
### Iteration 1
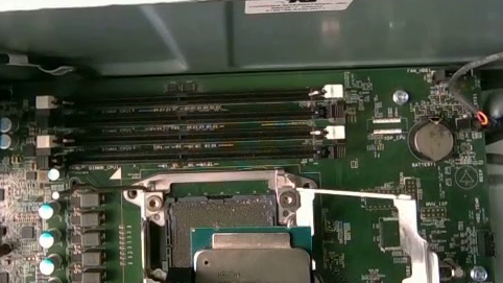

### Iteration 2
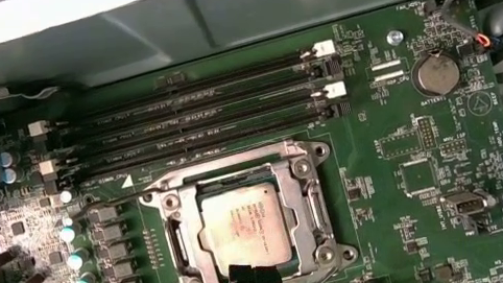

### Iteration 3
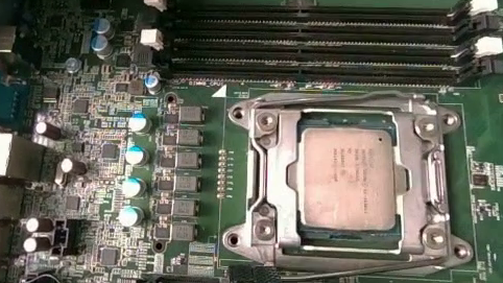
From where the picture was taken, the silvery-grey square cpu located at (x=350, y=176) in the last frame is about 0.17 m away.
